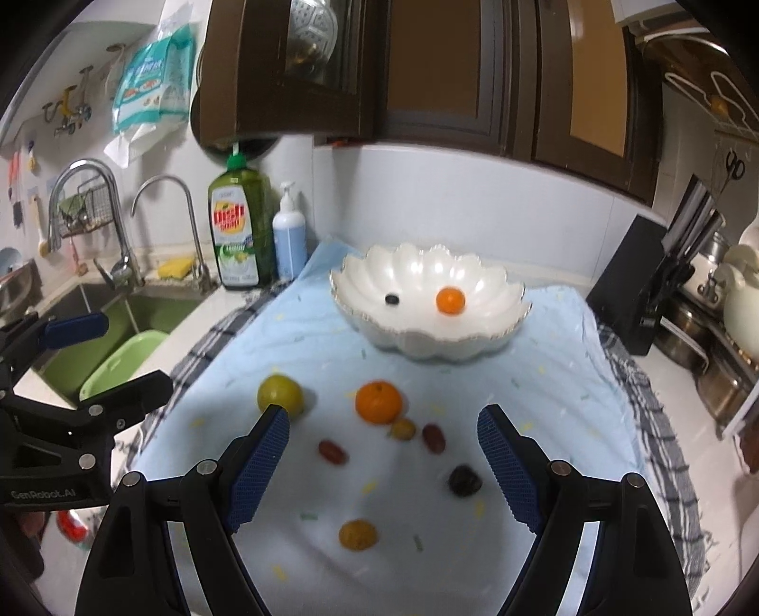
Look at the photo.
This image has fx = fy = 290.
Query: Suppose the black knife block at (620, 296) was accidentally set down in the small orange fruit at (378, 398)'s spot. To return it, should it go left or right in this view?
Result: right
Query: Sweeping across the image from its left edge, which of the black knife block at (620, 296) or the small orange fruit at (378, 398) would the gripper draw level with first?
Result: the small orange fruit
